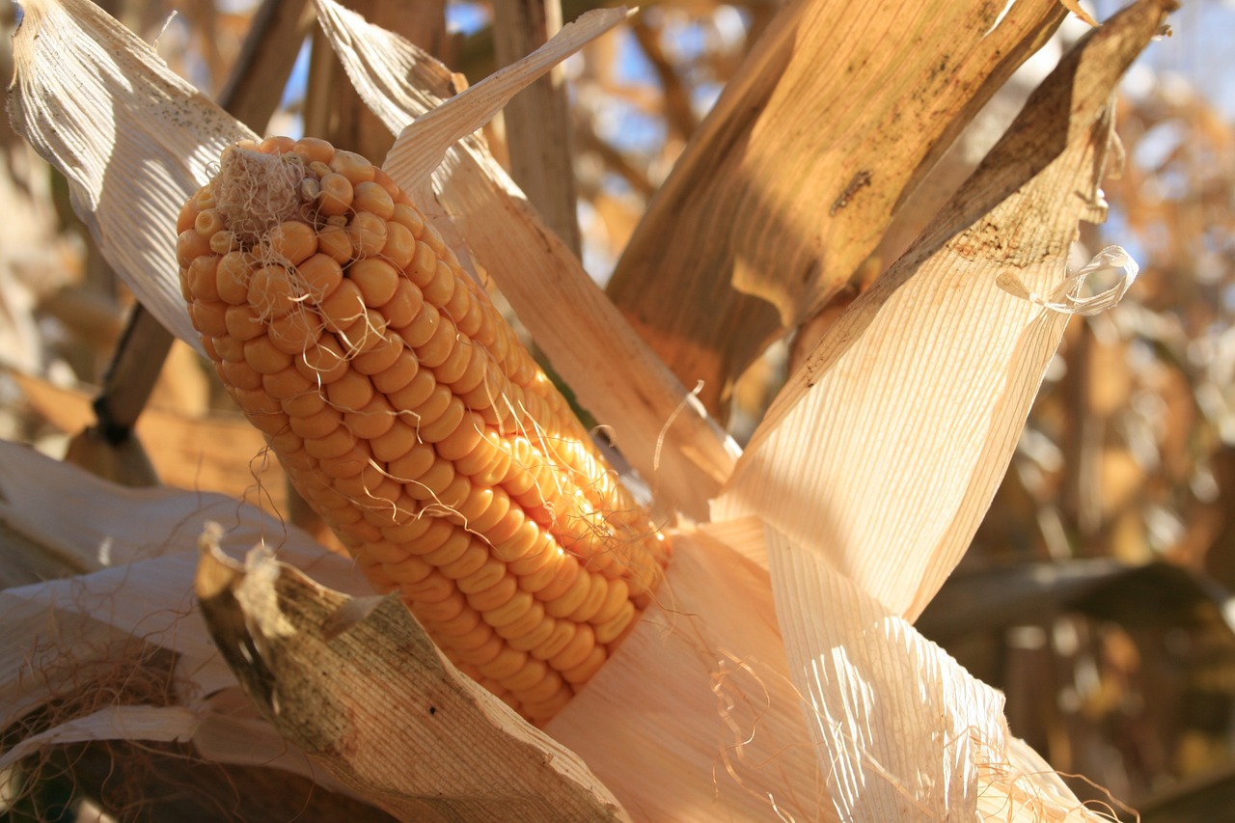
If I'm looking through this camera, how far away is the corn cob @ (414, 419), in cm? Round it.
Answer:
About 30 centimeters.
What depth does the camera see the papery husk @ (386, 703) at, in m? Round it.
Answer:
About 0.27 meters.
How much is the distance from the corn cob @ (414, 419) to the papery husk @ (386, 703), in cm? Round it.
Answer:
About 7 centimeters.
